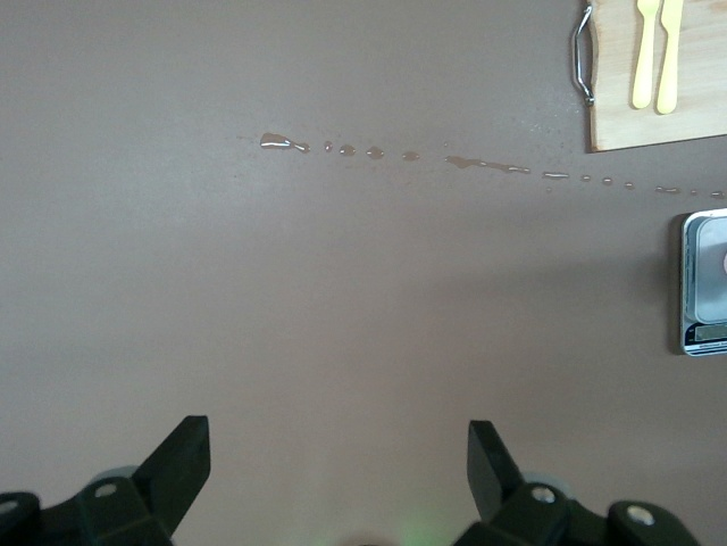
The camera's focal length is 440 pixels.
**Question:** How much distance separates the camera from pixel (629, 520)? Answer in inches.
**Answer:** 3.8 in.

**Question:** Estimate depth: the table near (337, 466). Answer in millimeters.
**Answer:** 672 mm.

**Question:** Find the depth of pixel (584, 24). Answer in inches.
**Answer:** 21.4 in.

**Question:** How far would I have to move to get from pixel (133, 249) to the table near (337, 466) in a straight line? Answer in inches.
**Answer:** 17.1 in.

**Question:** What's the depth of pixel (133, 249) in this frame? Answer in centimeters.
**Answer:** 60.5 cm.

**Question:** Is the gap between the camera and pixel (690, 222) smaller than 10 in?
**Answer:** No.

